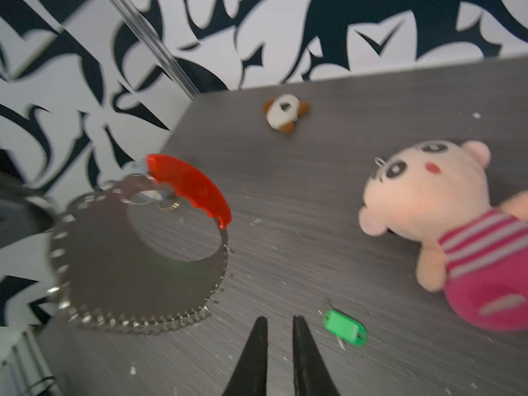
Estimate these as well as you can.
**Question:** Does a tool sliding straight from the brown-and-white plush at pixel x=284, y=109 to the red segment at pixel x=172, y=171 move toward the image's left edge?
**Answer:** Yes.

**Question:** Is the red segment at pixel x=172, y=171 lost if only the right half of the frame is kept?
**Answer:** Yes.

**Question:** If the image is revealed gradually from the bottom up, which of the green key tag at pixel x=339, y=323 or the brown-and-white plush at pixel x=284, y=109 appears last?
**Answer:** The brown-and-white plush.

